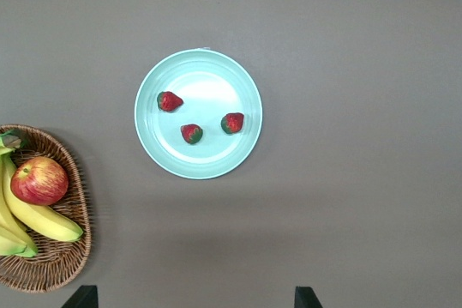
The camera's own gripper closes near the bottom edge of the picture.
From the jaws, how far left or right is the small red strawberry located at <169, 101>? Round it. Left by 0.07 metres.
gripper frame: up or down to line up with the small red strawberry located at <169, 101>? Up.
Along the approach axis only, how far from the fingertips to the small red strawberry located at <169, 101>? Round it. 0.36 metres.
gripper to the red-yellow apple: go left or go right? Left.
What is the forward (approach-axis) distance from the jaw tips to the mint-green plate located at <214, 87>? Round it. 0.38 metres.
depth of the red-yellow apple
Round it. 0.49 metres.
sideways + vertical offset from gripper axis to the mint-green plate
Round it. Right by 0.00 metres, up by 0.16 metres.
